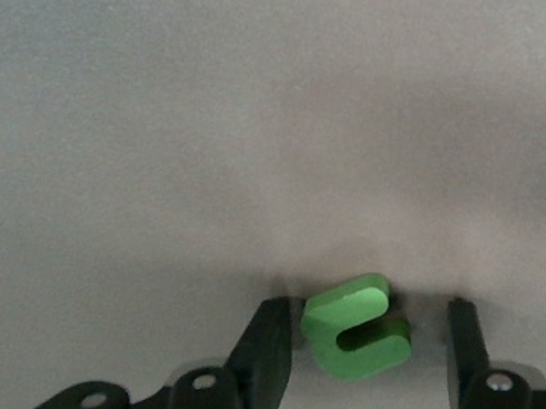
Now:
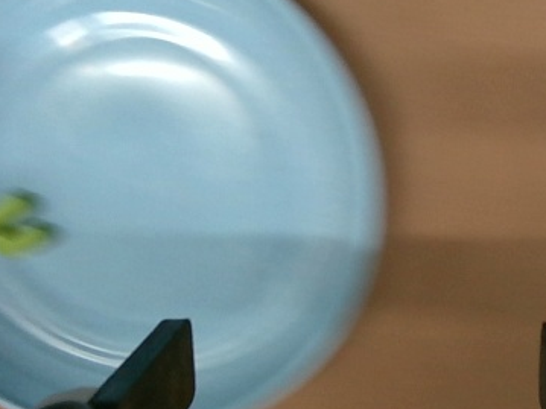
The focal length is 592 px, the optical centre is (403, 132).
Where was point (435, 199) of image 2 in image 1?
out of view
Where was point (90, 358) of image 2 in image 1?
out of view
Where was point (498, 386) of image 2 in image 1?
out of view
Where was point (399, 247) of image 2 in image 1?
out of view
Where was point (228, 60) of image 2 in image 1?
out of view
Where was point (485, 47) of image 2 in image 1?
out of view
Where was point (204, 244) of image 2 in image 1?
out of view
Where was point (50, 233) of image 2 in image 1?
out of view
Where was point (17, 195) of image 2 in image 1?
out of view
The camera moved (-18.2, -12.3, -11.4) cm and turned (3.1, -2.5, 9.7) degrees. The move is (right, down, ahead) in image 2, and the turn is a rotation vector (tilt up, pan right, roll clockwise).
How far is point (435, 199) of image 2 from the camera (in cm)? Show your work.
In image 1: out of view, so can't triangulate
Depth ≈ 24.3 cm
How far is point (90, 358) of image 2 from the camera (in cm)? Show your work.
In image 1: out of view, so can't triangulate
Depth ≈ 24.6 cm
